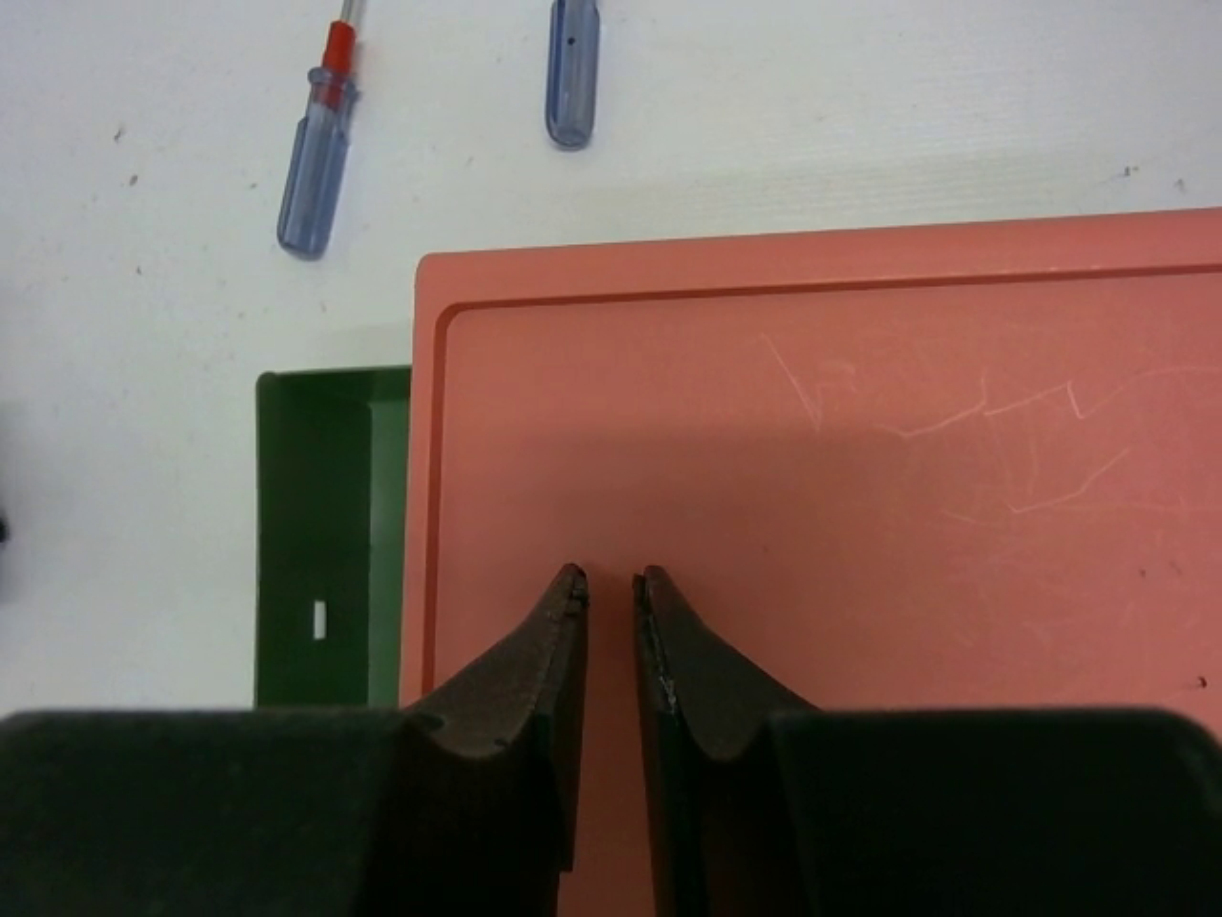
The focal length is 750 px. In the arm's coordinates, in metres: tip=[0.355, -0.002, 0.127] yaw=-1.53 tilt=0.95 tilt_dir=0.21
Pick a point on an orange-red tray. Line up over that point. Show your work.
Orange-red tray: pixel (917, 480)
Going straight down, the gripper lands at: (610, 581)
Offset right in the image ≈ 0.059 m
Offset up in the image ≈ 0.019 m
Image right, in the arm's axes = (cos(yaw), sin(yaw)) = (cos(-1.53), sin(-1.53)) = (0.041, -0.999)
Image up, in the arm's axes = (-sin(yaw), cos(yaw)) = (0.999, 0.041)
Move = offset right × image right + offset up × image up = 0.059 × (0.041, -0.999) + 0.019 × (0.999, 0.041) = (0.021, -0.058) m
Target = tip + move = (0.355, -0.002) + (0.021, -0.058) = (0.376, -0.060) m
Length of the move = √(0.021² + (-0.058)²) = 0.062 m
Lined up before the move (within 0.02 m)? 0.062 ≥ 0.02, so no
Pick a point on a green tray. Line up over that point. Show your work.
Green tray: pixel (329, 518)
Going straight down, the gripper lands at: (610, 581)
Offset right in the image ≈ -0.142 m
Offset up in the image ≈ 0.015 m
Image right, in the arm's axes = (cos(yaw), sin(yaw)) = (cos(-1.53), sin(-1.53)) = (0.041, -0.999)
Image up, in the arm's axes = (-sin(yaw), cos(yaw)) = (0.999, 0.041)
Move = offset right × image right + offset up × image up = -0.142 × (0.041, -0.999) + 0.015 × (0.999, 0.041) = (0.009, 0.142) m
Target = tip + move = (0.355, -0.002) + (0.009, 0.142) = (0.364, 0.140) m
Length of the move = √(0.009² + 0.142²) = 0.142 m
Lined up before the move (within 0.02 m)? 0.142 ≥ 0.02, so no
